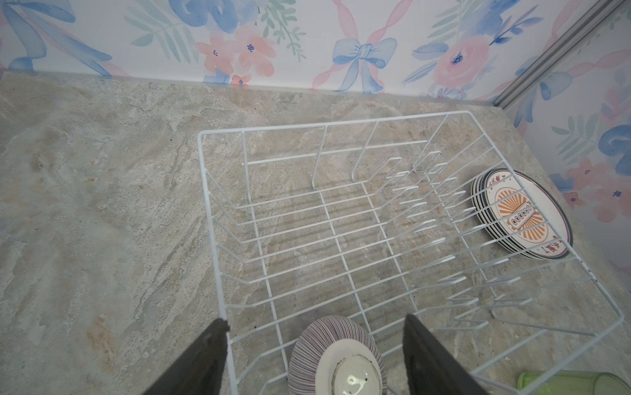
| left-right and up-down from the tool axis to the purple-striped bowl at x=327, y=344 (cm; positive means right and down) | +2.0, +14.0 |
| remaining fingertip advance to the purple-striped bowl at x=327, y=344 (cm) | 8.3 |
